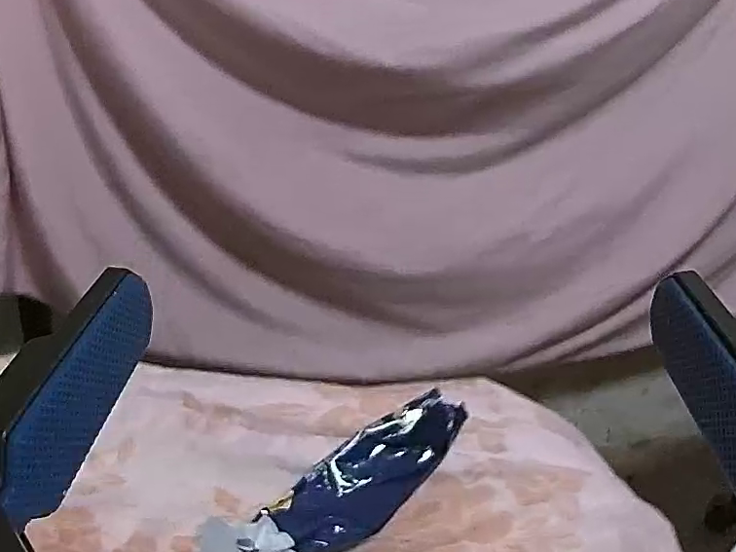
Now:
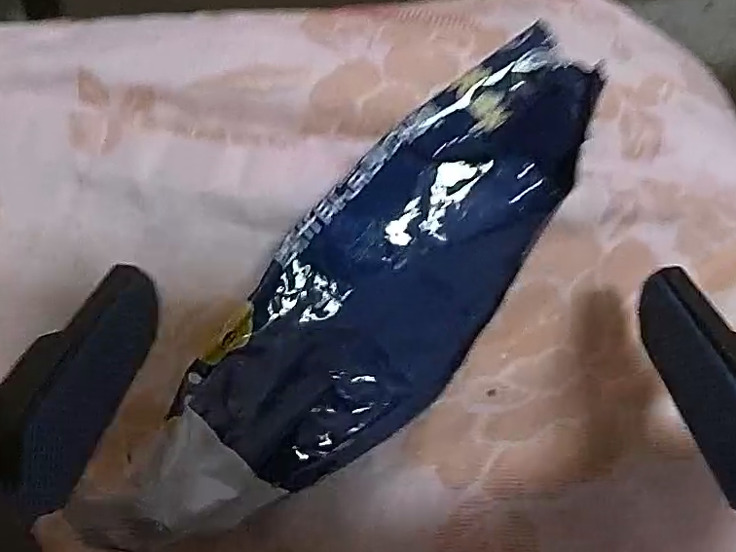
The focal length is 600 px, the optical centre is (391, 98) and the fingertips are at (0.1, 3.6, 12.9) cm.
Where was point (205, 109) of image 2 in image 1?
[258, 419]
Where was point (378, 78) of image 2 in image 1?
[355, 413]
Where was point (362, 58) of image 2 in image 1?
[346, 405]
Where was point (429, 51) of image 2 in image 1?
[382, 403]
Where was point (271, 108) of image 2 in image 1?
[294, 422]
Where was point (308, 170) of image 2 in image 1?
[318, 448]
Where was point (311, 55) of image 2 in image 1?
[319, 400]
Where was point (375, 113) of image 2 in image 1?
[352, 427]
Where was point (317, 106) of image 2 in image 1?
[320, 424]
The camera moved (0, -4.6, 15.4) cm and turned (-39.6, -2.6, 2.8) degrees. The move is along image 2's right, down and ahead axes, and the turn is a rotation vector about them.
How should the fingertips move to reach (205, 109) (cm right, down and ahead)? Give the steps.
Match in image 1: (258, 419)
Lens distortion: too large to triangulate
Depth ≈ 15.6 cm
Right of the camera ≈ -5.0 cm
Down from the camera ≈ 0.3 cm
Offset = (right, down, depth) − fingertips = (-5.0, 0.3, 15.6) − (0.1, 3.6, 12.9) = (-5.1, -3.3, 2.7) cm
Between the fingers? no
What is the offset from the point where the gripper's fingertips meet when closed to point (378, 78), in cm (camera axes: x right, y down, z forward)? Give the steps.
Match in image 1: (355, 413)
Lens distortion: too large to triangulate
Depth ≈ 15.6 cm
Right of the camera = (x − centre x) × depth ÷ focal length = (378 − 391) × 15.6 ÷ 600 = -0.3 cm
Down from the camera = (y − centre y) × depth ÷ focal length = (78 − 98) × 15.6 ÷ 600 = -0.5 cm
Offset = (right, down, depth) − fingertips = (-0.3, -0.5, 15.6) − (0.1, 3.6, 12.9) = (-0.4, -4.1, 2.7) cm
Between the fingers? no
